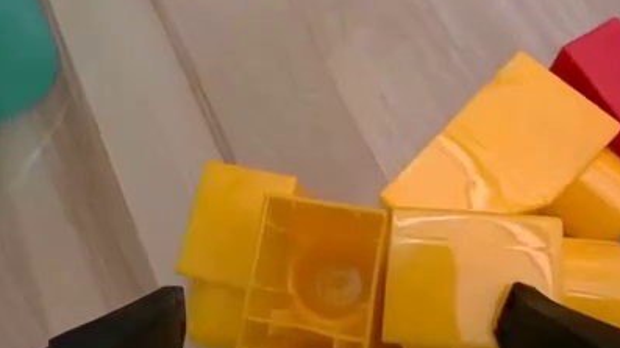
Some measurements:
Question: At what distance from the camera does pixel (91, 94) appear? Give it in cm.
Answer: 17.8 cm

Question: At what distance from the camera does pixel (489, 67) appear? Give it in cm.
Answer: 16.0 cm

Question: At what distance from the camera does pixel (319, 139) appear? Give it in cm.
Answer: 16.2 cm

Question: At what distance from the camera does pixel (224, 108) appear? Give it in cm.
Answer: 16.9 cm

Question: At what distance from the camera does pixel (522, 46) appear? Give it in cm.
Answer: 15.9 cm

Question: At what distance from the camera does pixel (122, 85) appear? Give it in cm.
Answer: 17.7 cm

